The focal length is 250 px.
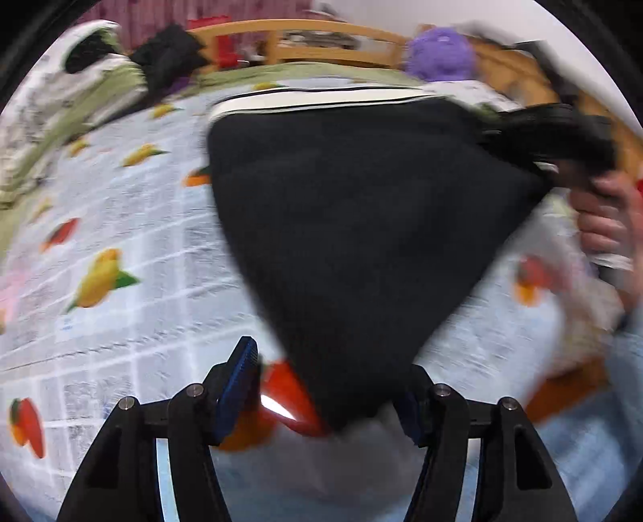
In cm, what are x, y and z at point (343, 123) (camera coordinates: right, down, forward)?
(2.5, -15.0, 20.3)

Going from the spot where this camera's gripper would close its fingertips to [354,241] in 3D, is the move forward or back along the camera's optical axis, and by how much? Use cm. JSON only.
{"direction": "forward", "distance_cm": 2.3}

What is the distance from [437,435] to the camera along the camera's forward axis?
5.5cm

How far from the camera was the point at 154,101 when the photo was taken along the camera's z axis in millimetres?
431

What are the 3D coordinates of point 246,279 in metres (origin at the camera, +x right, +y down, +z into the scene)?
(-0.047, 0.000, 0.160)

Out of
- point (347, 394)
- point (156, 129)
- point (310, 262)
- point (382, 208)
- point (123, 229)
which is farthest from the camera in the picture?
point (156, 129)

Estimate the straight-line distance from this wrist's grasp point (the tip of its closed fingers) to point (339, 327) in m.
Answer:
0.015

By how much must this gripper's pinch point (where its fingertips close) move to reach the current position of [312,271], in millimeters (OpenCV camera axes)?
(-3, -39, 13)

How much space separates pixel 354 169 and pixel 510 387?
205 mm

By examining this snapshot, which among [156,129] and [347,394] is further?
[156,129]

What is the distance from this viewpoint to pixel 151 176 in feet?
0.801

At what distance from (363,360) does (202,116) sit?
0.485m

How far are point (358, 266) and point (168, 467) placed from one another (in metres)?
0.165

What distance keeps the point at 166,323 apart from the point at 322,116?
0.732 ft

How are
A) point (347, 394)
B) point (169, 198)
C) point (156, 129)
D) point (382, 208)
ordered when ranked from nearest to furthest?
point (347, 394) → point (382, 208) → point (169, 198) → point (156, 129)

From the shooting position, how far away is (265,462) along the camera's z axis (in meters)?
0.100

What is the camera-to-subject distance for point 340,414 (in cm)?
11.4

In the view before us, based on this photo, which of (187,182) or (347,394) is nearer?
(347,394)

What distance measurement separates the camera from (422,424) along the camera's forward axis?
0.214ft

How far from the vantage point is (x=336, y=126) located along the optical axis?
0.200 m

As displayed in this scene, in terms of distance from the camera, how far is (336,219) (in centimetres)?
16.0

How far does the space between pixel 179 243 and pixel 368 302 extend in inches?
6.12

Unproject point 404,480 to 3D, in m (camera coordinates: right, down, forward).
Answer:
(0.047, 0.110, 0.095)

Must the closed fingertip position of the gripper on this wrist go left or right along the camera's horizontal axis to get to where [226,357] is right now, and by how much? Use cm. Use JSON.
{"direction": "left", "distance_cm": 5.2}

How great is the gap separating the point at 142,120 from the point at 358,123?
52.3 centimetres

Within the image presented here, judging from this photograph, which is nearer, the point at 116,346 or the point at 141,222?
the point at 116,346

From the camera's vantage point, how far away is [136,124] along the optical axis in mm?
367
